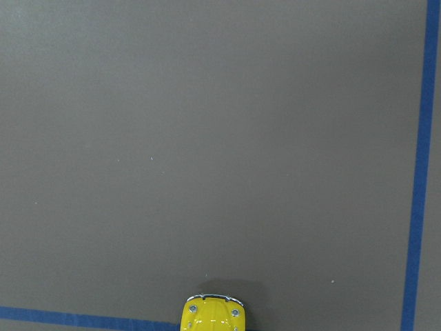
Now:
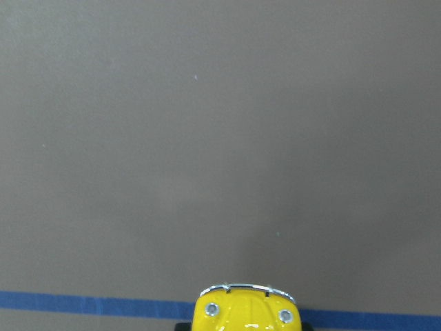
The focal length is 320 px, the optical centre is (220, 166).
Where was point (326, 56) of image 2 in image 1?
[249, 147]
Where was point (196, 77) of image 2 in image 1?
[151, 157]
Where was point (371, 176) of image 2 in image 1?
[275, 237]
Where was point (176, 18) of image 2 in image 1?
[138, 110]
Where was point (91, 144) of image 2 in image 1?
[72, 203]
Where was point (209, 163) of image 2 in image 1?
[159, 221]
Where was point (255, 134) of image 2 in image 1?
[193, 202]
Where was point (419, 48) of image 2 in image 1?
[317, 145]
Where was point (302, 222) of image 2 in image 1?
[223, 267]
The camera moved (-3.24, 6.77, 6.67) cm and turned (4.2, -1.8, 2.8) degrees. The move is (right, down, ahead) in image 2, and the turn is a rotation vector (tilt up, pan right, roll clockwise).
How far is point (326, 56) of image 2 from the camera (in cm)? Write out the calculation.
In image 1: (249, 147)
Lens distortion: small
With the camera's turn undone = (249, 147) rotated by (-4.2, 1.8, -2.8) degrees = (259, 169)
Disparity in y = 169 - 56 = 113 px
Pixels from centre = 169 - 166 = 3 px
Depth = (focal length · move down - pixels from centre · move ahead) / disparity = (320 · 6.77 - 3 · 6.67) / 113 = (2166.4 - 20.01) / 113 = 2146.39 / 113 = 19.0 cm
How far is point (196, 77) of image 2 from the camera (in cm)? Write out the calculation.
In image 1: (151, 157)
Lens distortion: small
With the camera's turn undone = (151, 157) rotated by (-4.2, 1.8, -2.8) degrees = (162, 184)
Disparity in y = 184 - 77 = 107 px
Pixels from centre = 184 - 166 = 18 px
Depth = (focal length · move down - pixels from centre · move ahead) / disparity = (320 · 6.77 - 18 · 6.67) / 107 = (2166.4 - 120.06) / 107 = 2046.34 / 107 = 19.1 cm
